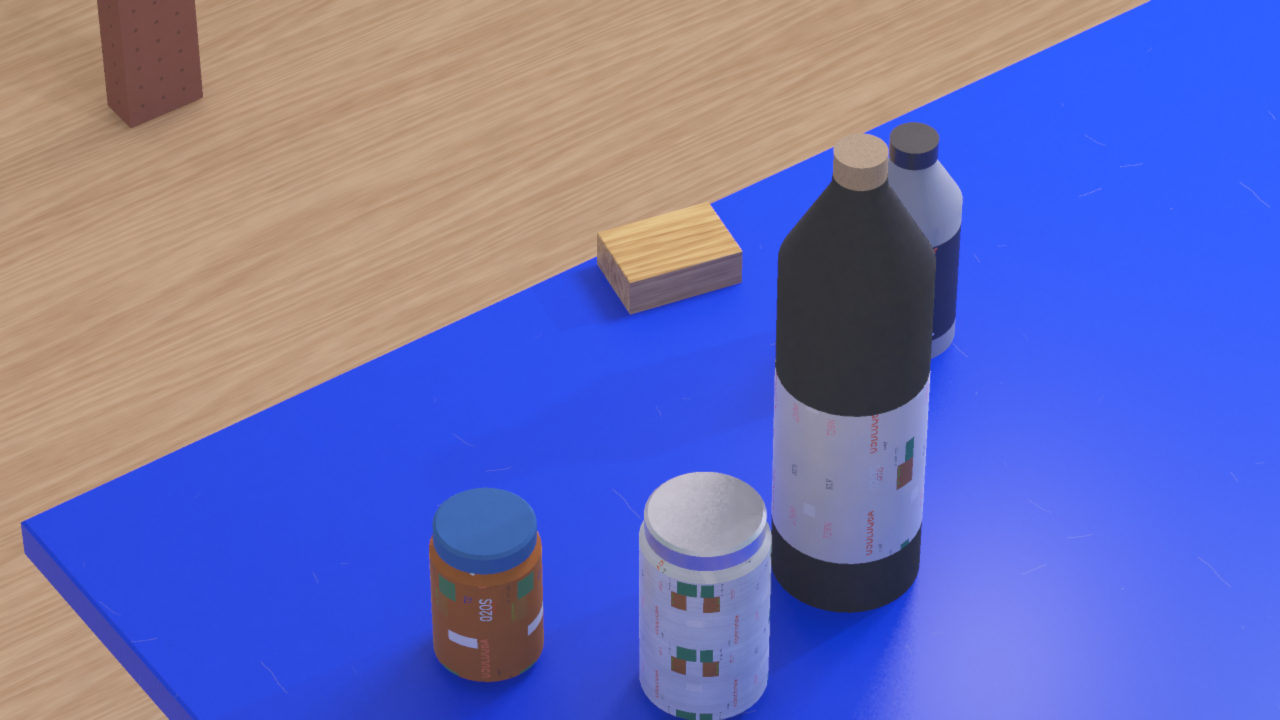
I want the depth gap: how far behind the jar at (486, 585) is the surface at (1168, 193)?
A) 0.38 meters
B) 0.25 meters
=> A
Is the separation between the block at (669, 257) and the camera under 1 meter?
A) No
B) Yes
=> A
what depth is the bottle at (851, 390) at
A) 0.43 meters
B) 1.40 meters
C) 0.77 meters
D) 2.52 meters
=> D
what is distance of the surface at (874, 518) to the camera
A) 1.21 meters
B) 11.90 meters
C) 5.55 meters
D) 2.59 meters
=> D
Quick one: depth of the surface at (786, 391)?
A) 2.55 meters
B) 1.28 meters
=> A
